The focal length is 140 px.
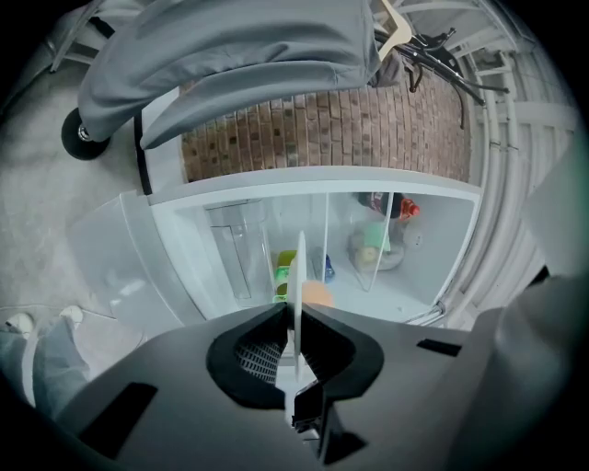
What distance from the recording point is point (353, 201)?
63.4 cm

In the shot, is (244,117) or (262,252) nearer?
(262,252)

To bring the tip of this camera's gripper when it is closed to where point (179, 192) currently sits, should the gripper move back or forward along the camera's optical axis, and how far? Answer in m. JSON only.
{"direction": "forward", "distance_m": 0.073}

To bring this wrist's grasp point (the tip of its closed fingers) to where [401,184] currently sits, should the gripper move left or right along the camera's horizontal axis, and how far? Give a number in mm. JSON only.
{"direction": "right", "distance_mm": 176}

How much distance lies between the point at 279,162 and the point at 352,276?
2.139 feet

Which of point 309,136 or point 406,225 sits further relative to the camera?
point 309,136

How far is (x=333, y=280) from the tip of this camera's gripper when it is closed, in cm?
53.0

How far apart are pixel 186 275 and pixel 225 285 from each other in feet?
0.50

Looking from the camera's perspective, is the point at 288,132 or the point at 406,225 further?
the point at 288,132

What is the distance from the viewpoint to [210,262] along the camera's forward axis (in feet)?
1.10

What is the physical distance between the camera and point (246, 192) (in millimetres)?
190

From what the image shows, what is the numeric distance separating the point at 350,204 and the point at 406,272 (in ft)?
1.36

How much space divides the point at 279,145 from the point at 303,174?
555 millimetres

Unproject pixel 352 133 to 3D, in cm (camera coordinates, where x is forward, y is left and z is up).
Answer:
(60.3, -31.7, 54.2)

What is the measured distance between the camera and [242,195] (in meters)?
0.19

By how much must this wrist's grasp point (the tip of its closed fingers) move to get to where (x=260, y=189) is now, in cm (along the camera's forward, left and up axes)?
(8.0, 5.4, 11.9)

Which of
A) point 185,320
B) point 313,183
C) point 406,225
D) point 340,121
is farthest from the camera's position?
point 340,121

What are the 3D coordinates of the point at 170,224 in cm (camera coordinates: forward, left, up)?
(21.2, 23.1, 2.3)

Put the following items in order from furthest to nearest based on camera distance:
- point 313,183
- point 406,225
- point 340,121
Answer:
point 340,121 > point 406,225 > point 313,183

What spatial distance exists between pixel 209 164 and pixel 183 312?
27.29 inches

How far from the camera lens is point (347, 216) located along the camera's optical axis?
665mm

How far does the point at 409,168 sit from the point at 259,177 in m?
0.98

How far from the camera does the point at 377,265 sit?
442mm

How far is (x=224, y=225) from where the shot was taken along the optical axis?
33.1 cm

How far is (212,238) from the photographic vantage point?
0.35m

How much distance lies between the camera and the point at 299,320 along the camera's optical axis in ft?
0.30

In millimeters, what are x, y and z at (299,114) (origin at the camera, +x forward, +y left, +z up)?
(548, -32, 593)
